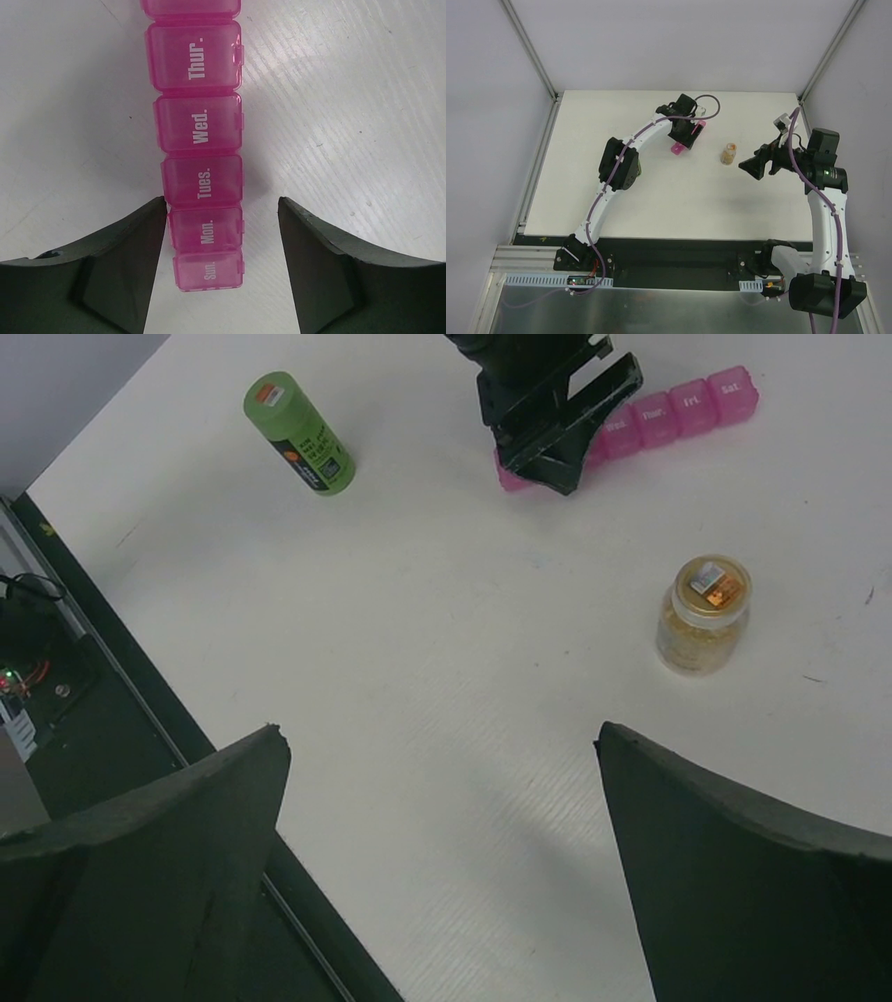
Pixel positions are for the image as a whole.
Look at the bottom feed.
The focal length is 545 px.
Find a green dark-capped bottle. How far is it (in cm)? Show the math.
Position in the image: (297, 435)
Edges: (278, 451), (323, 417)
Span in pixels = √((323 − 278)² + (451 − 417)²) = 56 px
Actual span ≈ 4.8 cm
Distance from the camera = focal length × actual span ÷ span in pixels = 545 × 4.8 ÷ 56 = 46.7 cm
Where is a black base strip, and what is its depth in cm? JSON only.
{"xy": [84, 710], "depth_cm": 53.4}
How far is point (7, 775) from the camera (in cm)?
54.1
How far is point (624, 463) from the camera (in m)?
0.439
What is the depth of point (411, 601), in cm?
46.2
